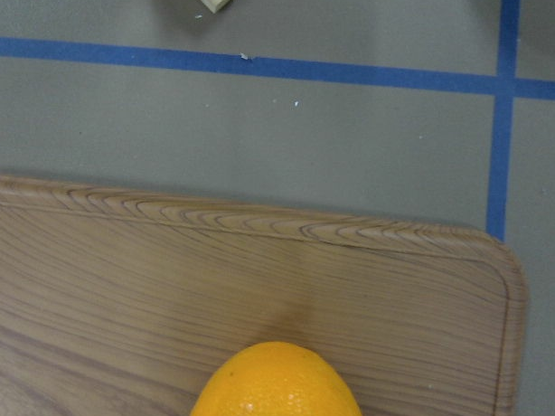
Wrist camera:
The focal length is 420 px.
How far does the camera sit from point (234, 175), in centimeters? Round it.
22 centimeters
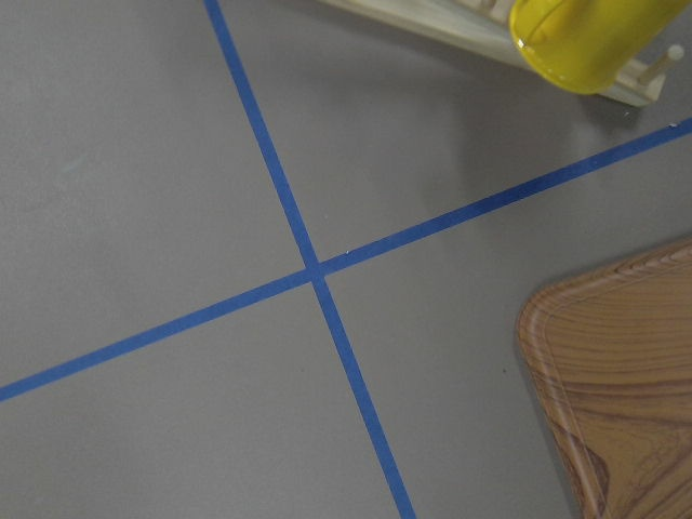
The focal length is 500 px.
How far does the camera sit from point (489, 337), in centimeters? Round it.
35 centimeters
